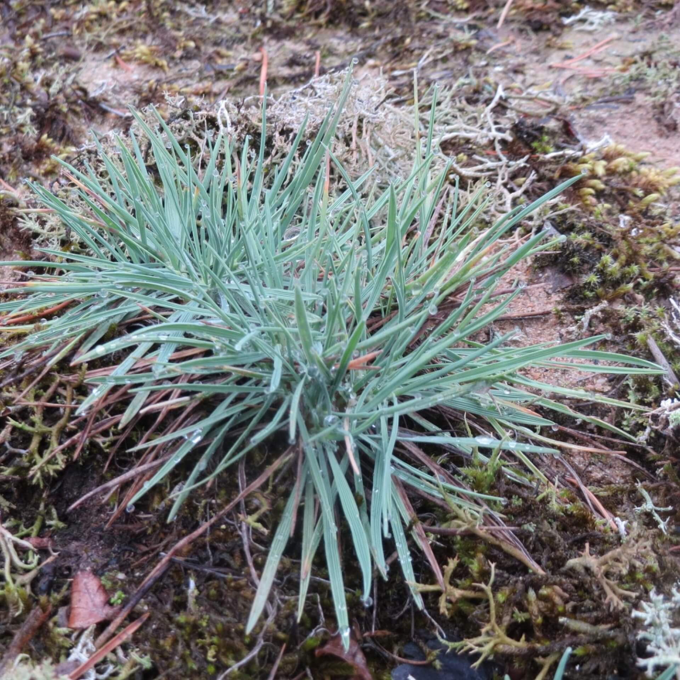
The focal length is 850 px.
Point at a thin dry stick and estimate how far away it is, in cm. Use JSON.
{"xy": [184, 544], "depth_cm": 20.4}
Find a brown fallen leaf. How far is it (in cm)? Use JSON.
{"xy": [89, 601], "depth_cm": 20.1}
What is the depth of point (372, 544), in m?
0.195
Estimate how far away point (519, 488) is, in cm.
21.9
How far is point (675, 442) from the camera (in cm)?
23.3
